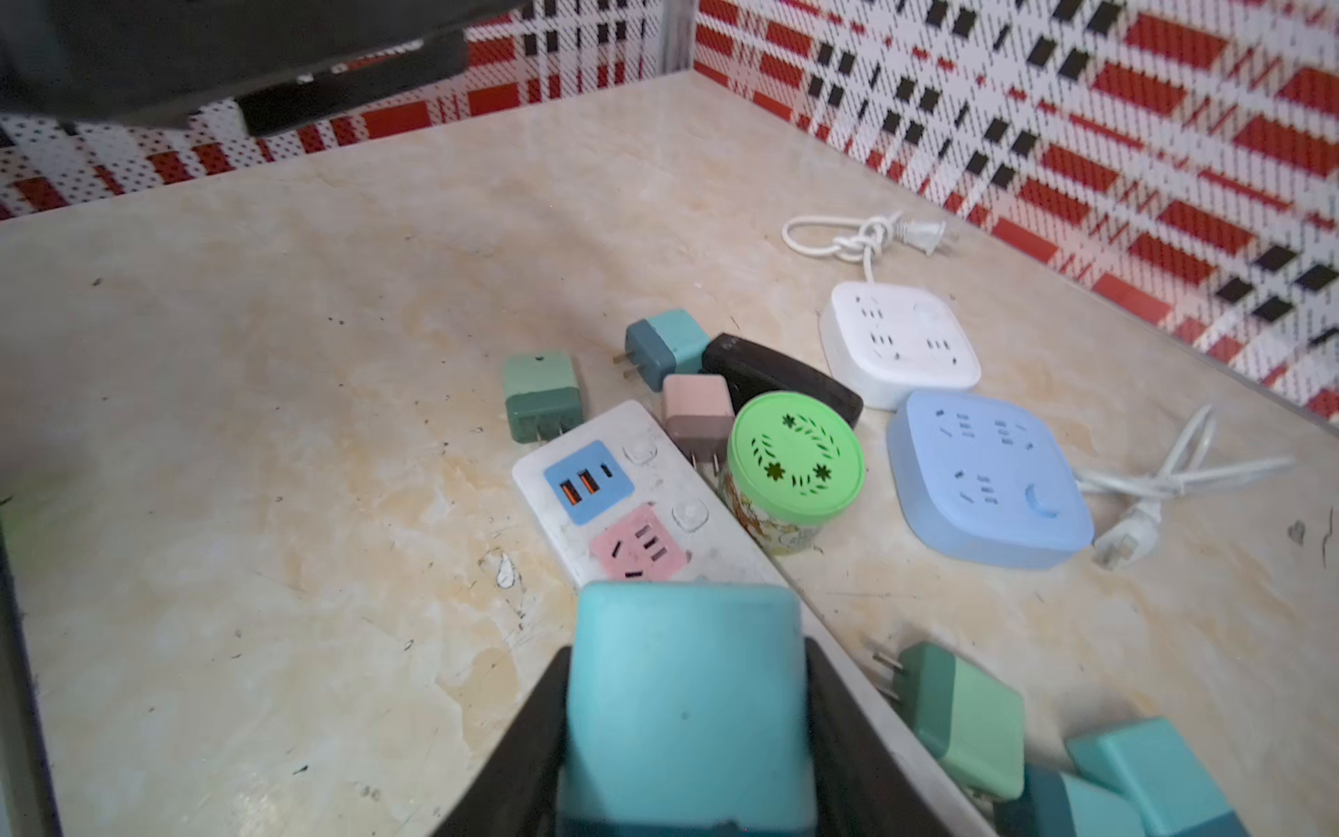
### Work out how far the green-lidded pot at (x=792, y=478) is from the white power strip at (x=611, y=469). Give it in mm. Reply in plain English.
My estimate is 90 millimetres.

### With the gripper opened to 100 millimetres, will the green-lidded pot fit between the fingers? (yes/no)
yes

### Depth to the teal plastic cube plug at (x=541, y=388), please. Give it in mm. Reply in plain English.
Estimated at 265 millimetres.

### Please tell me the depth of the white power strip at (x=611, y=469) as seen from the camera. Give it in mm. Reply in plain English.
Depth: 238 millimetres.

